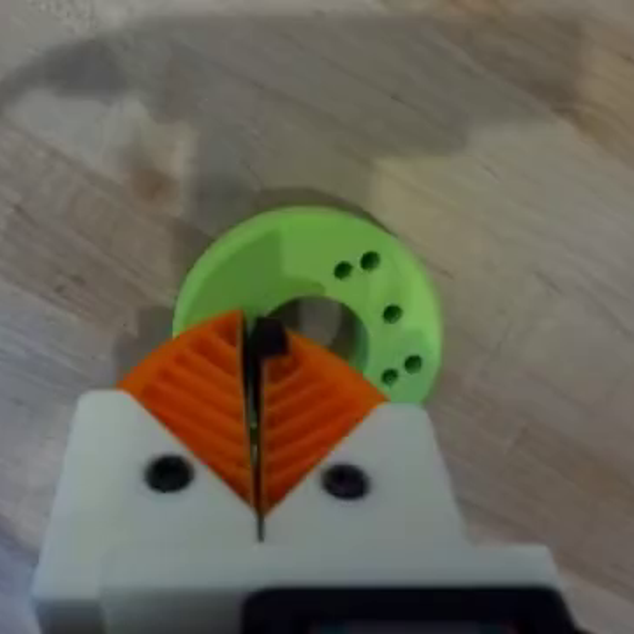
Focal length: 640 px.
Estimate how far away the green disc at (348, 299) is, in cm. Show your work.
Real span ≈ 7.6 cm
Endpoints: (200, 255), (440, 327)
Span in the image = sqrt((440 - 200)^2 + (327 - 255)^2) = 251 px
Depth = focal length * real span / span in the image = 640 * 7.6 / 251 = 19.4 cm
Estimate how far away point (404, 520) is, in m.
0.129
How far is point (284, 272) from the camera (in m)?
0.188
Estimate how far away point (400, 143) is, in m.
0.206
